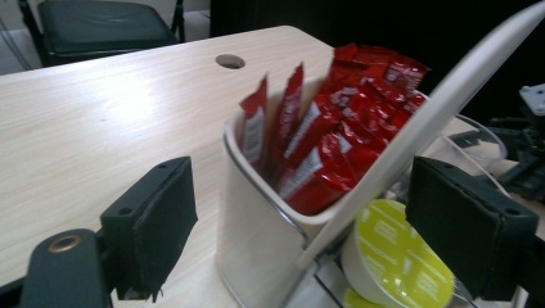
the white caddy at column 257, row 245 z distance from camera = 5.5 in
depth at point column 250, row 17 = 55.4 in
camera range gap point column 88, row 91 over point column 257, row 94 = 8.5 in
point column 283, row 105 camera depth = 5.6 in
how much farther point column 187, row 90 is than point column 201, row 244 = 5.9 in
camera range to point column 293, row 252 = 4.5 in
